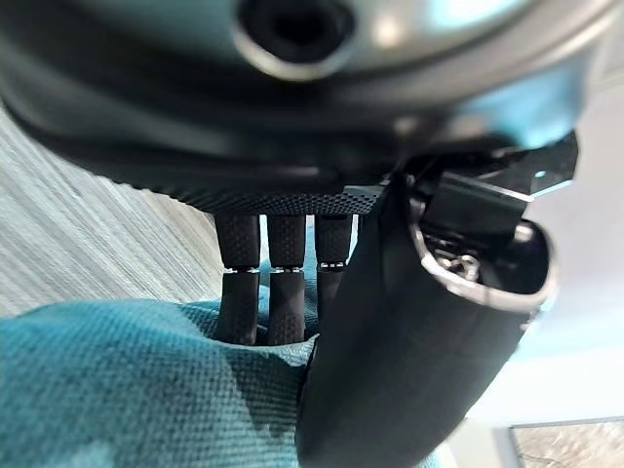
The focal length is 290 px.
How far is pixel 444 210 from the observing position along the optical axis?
0.064 meters

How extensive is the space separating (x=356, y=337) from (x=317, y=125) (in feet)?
0.144

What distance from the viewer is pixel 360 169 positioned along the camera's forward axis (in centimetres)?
6.4

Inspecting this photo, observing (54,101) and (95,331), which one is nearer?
(54,101)

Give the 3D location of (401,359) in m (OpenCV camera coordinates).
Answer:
(0.015, 0.023, 0.059)

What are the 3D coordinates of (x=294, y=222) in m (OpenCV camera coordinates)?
(-0.013, -0.010, 0.126)

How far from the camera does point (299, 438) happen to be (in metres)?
0.080

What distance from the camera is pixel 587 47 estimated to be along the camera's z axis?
0.150 feet

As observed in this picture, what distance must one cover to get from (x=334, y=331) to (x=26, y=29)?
0.244 feet

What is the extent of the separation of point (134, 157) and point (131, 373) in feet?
0.156

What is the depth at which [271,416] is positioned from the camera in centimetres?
7.9

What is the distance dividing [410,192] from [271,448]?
0.073 metres

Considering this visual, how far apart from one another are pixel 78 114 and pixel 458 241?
7.8 cm

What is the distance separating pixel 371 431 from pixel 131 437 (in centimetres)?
5.2

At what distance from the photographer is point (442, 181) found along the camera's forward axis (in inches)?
2.40

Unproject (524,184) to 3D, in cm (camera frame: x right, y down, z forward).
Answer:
(4.1, -1.3, 6.2)

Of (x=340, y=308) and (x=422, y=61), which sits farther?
(x=340, y=308)

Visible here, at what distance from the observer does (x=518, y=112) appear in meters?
0.053

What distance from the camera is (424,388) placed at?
0.199 feet

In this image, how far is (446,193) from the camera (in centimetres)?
6.3
